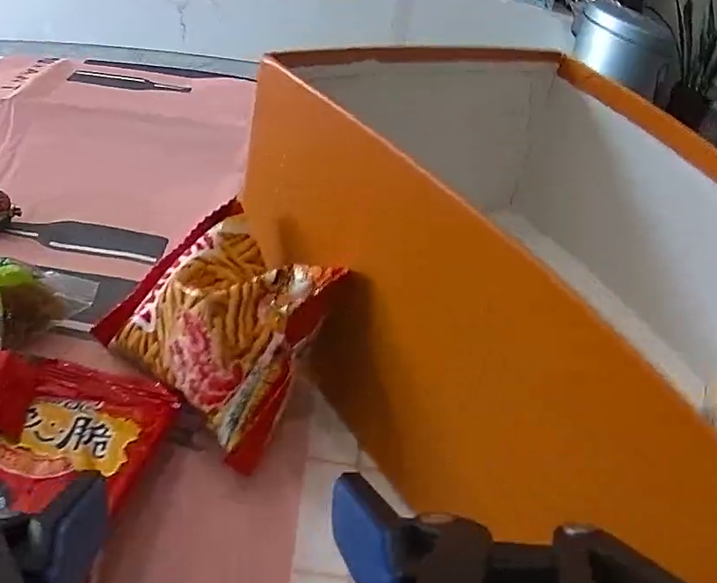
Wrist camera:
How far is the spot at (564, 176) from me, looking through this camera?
about 39 centimetres
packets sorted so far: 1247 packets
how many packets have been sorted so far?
1247 packets have been sorted so far.
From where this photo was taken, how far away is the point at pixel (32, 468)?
about 18 centimetres
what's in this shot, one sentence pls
An orange box with a white interior sits on a pink printed cover next to some snack packets, with gripper parts at the bottom edge.
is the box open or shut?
open at the top
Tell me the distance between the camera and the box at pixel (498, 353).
about 19 centimetres
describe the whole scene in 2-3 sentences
A pink cover with dark bottle prints is spread out, with red and yellow snack packets on the left and a big orange box on the right. One packet is leaning against the side of the box. A silver container and a plant are in the background by a pale wall, and dark gripper parts show along the bottom.
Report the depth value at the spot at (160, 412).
about 22 centimetres
